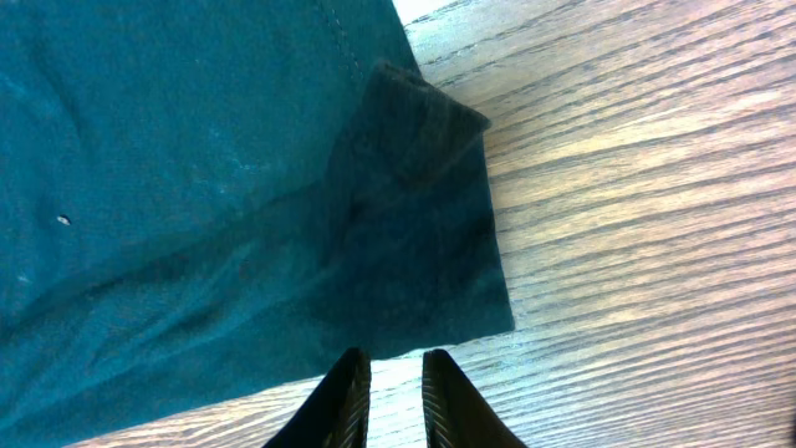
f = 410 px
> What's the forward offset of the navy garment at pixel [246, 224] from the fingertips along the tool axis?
2.2 in or so.
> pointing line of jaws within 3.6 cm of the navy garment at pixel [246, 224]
no
